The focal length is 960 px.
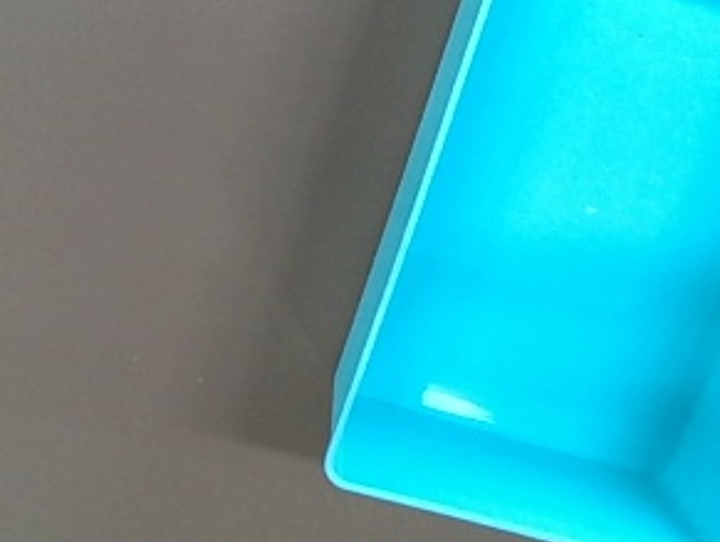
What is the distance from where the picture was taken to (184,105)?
0.541m

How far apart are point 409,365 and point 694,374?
17.3cm

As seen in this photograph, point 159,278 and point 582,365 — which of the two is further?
point 582,365

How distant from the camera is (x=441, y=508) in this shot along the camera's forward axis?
1.689ft

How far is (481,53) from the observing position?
0.546 m

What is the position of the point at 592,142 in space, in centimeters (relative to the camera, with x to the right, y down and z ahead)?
(13.2, -7.5, 56.7)

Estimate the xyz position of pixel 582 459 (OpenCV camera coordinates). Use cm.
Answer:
(13.7, 11.7, 62.5)

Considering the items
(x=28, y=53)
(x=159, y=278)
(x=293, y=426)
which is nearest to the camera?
(x=28, y=53)

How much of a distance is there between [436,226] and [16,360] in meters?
0.271

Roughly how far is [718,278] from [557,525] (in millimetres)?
181

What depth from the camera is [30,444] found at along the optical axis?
59.7 cm

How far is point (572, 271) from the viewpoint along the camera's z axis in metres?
0.589

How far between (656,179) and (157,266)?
29.7 cm

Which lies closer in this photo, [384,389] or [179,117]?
[179,117]

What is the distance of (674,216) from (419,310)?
15.8 centimetres

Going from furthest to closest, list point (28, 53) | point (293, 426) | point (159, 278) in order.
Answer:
point (293, 426) → point (159, 278) → point (28, 53)

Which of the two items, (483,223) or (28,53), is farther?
(483,223)

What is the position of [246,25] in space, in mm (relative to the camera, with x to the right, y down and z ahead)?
(-64, -138, 531)

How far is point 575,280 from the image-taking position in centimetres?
59.1

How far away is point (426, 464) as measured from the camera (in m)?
0.556

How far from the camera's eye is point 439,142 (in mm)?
450

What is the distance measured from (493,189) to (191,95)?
184 millimetres

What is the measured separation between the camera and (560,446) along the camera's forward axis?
0.624m
